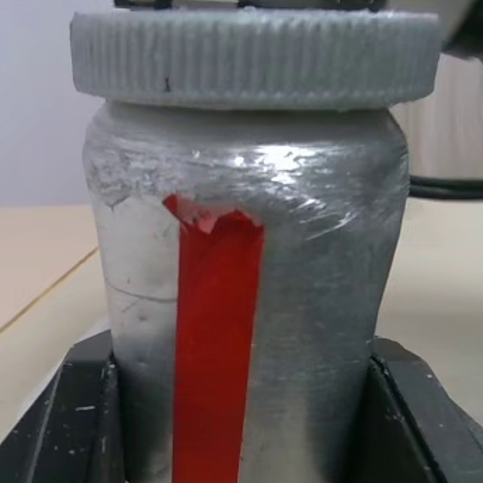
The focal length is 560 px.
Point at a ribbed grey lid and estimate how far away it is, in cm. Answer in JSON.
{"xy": [256, 56], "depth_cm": 5.6}
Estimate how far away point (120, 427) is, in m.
0.083
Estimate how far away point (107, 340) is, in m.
0.087
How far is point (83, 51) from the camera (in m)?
0.065
